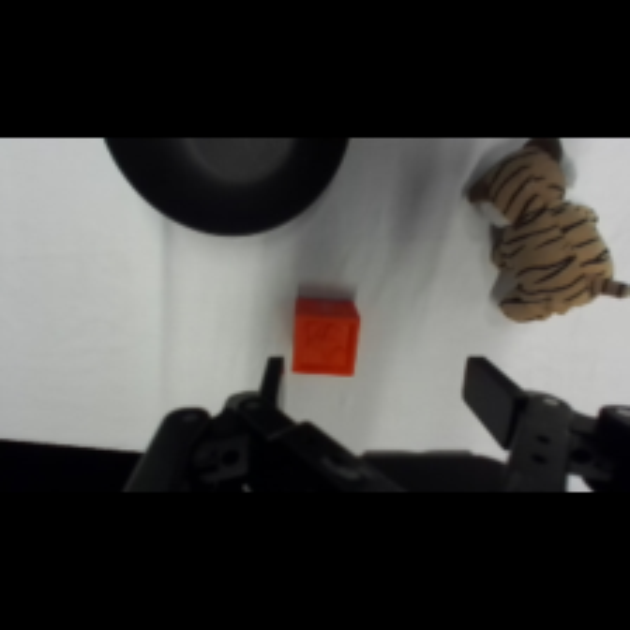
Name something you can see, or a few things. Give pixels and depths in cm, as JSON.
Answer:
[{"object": "plush toy", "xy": [541, 232], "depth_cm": 25.3}, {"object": "black bowl", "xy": [226, 181], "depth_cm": 29.6}]

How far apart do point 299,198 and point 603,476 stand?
0.234 metres

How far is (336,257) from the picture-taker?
0.322m

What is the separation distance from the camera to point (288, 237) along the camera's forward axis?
316 mm

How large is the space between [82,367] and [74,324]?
48 mm

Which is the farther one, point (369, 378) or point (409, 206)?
point (369, 378)

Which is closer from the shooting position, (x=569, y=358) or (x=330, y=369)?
(x=330, y=369)

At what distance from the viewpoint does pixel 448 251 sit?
1.049 feet

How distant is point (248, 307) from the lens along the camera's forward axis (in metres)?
0.339

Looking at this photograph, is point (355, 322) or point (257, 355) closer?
point (355, 322)

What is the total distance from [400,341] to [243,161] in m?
0.226

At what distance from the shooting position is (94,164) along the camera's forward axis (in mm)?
297

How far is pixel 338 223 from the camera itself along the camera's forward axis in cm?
31.2

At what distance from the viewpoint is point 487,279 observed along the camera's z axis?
12.94 inches

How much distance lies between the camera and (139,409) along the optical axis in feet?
1.242

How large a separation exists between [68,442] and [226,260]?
0.959 ft

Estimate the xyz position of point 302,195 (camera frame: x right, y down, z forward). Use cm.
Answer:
(-1.1, -9.5, 26.1)

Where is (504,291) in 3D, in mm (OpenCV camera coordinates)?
(175, -26, 315)
